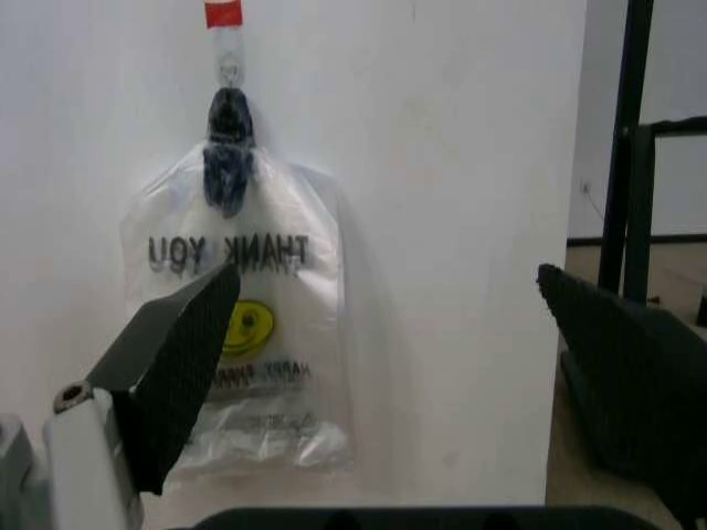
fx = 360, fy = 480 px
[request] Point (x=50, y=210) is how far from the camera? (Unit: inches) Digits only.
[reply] 21.0
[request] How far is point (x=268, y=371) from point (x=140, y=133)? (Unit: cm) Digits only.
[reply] 32.3
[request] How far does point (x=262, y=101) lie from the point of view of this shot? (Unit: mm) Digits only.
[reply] 516
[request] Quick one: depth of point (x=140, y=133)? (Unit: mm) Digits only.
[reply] 519
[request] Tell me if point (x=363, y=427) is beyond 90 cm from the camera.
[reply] no
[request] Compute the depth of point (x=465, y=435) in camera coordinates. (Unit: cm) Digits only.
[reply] 61.3
